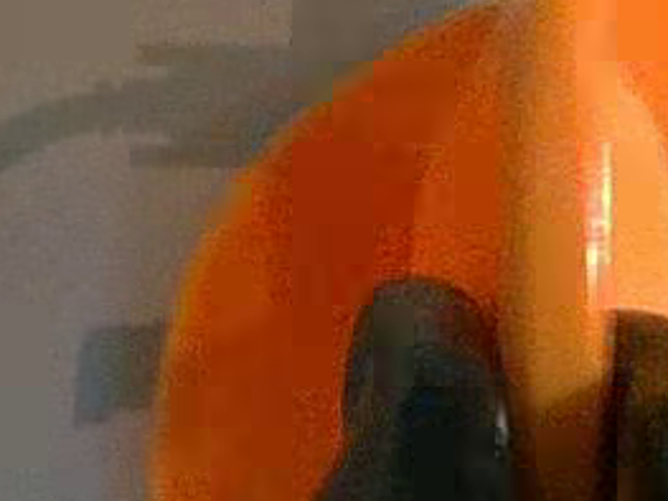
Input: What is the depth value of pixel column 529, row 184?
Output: 80 millimetres.
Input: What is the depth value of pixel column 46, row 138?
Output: 170 millimetres.
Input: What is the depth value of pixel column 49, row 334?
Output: 160 millimetres.
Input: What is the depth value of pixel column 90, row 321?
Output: 162 millimetres.
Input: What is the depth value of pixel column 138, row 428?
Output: 160 millimetres.
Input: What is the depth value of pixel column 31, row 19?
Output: 176 millimetres.
